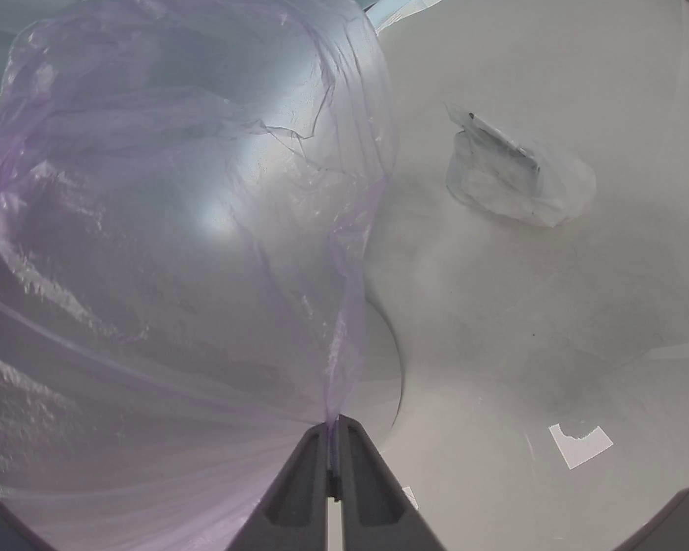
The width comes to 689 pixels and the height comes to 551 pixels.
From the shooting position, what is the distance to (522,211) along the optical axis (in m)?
0.141

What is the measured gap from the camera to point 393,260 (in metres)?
0.243

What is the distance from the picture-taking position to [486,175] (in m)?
0.133

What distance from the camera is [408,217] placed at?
248 millimetres
